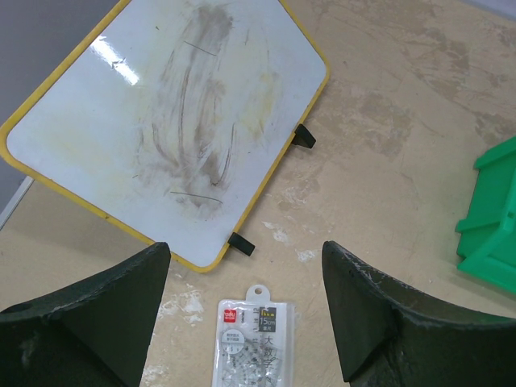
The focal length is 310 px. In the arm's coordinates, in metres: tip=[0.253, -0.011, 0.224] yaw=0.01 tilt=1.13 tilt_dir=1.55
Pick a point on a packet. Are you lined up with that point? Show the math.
Packet: at (254, 343)
Spot straight below the gripper: (242, 275)
Error right in the picture ≈ 0.012 m
Error up in the picture ≈ -0.070 m
Picture right, in the arm's axes = (cos(yaw), sin(yaw)) = (cos(0.01), sin(0.01)) = (1.000, 0.010)
Picture up, in the arm's axes = (-sin(yaw), cos(yaw)) = (-0.010, 1.000)
Move = error right × picture right + error up × picture up = 0.012 × (1.000, 0.010) + (-0.070) × (-0.010, 1.000) = (0.013, -0.070) m
New position = tip + move = (0.253, -0.011) + (0.013, -0.070) = (0.266, -0.081) m
Length of the move = √(0.013² + (-0.070)²) = 0.071 m
Lined up (within 0.02 m)? 0.071 ≥ 0.02, so no
